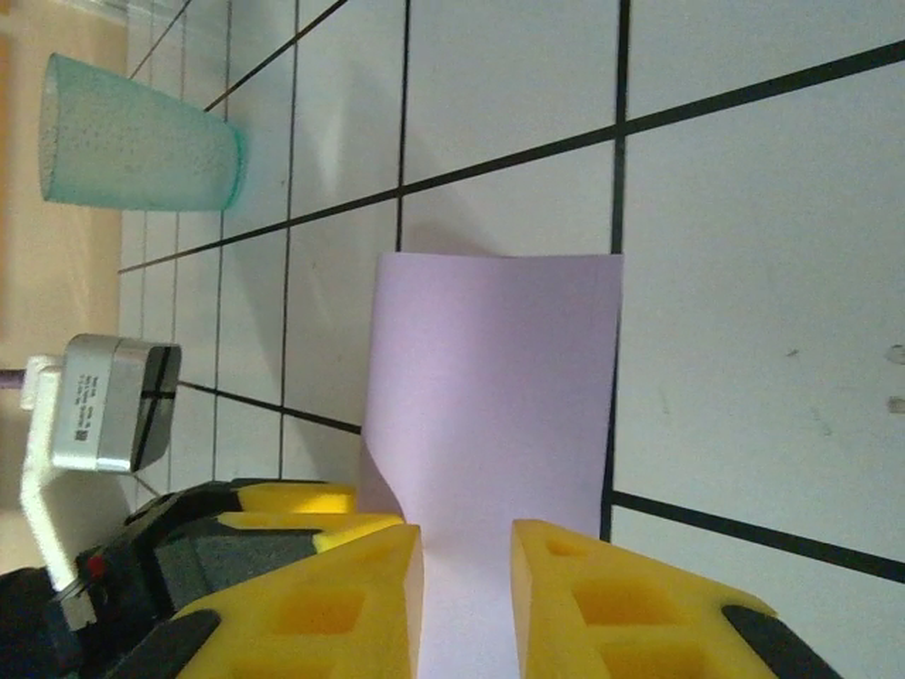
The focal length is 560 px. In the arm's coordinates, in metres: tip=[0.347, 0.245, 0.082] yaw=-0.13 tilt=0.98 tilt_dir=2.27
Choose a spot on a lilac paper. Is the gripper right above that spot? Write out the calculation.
Lilac paper: pixel (495, 347)
Spot straight below the gripper: (669, 502)
Error right in the picture ≈ -0.056 m
Error up in the picture ≈ 0.045 m
Picture right, in the arm's axes = (cos(yaw), sin(yaw)) = (cos(-0.13), sin(-0.13)) = (0.992, -0.130)
Picture up, in the arm's axes = (-sin(yaw), cos(yaw)) = (0.130, 0.992)
Move = error right × picture right + error up × picture up = -0.056 × (0.992, -0.130) + 0.045 × (0.130, 0.992) = (-0.050, 0.052) m
Target = tip + move = (0.347, 0.245) + (-0.050, 0.052) = (0.297, 0.297) m
Distance to move = √((-0.050)² + 0.052²) = 0.072 m
Lined up (within 0.02 m)? 0.072 ≥ 0.02, so no
